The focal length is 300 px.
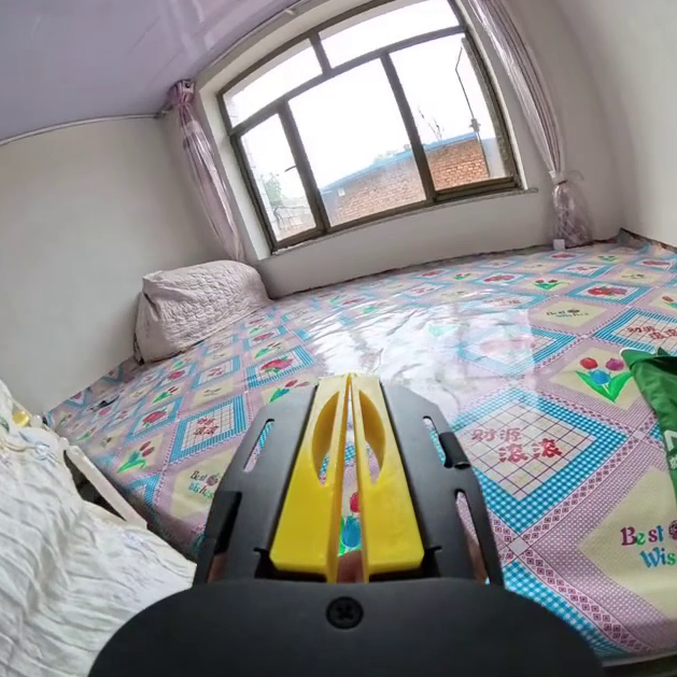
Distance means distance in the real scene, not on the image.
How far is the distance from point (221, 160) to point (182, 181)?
54.3cm

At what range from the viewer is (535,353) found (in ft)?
2.070

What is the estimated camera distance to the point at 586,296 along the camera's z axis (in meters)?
0.830

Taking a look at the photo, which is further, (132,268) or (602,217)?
(132,268)

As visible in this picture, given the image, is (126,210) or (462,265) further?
(126,210)

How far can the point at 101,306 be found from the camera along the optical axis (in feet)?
6.880

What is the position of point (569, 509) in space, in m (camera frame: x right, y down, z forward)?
(0.293, 0.206, 0.269)

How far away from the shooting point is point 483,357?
695 millimetres

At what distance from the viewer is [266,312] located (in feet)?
7.657

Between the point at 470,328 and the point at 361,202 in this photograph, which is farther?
the point at 361,202

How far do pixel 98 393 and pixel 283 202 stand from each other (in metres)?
2.303

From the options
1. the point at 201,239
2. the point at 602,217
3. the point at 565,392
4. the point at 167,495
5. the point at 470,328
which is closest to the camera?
the point at 565,392

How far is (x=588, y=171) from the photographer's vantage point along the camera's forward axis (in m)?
1.352

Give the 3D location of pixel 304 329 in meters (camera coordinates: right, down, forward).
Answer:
(-0.172, -0.045, 1.501)

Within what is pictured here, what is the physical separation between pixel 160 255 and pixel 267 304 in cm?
113.1

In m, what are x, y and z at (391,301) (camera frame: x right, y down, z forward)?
(0.256, -0.183, 1.468)

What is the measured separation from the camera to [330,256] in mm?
2461

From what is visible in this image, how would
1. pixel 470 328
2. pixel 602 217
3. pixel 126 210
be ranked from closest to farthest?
pixel 470 328, pixel 602 217, pixel 126 210

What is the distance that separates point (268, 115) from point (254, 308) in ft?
5.889

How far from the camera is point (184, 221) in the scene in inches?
107.56

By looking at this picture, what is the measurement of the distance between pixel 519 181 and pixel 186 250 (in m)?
2.903

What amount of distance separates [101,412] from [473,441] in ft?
6.629

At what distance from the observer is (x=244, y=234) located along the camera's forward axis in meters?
2.758
